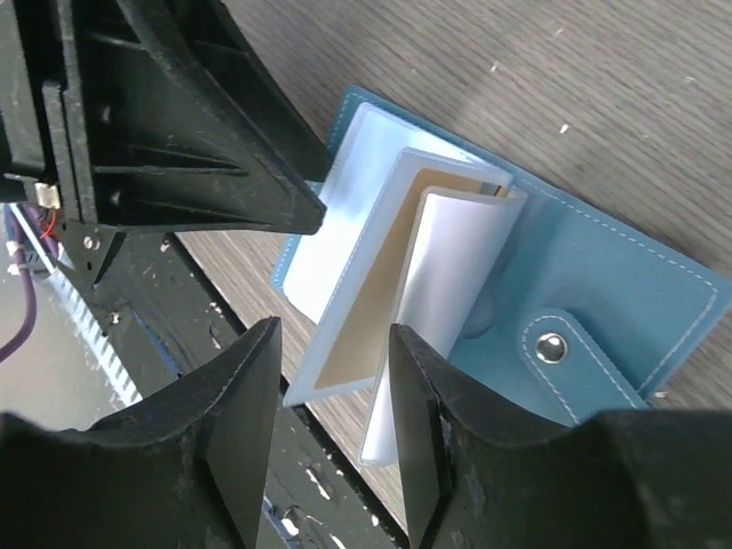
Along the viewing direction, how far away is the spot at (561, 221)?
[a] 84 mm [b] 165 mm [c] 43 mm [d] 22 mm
[b]
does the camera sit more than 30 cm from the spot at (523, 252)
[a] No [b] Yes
[a]
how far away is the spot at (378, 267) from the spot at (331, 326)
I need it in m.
0.024 m
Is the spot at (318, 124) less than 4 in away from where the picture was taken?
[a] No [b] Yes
[a]
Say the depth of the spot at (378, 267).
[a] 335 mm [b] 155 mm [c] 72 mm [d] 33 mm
[b]
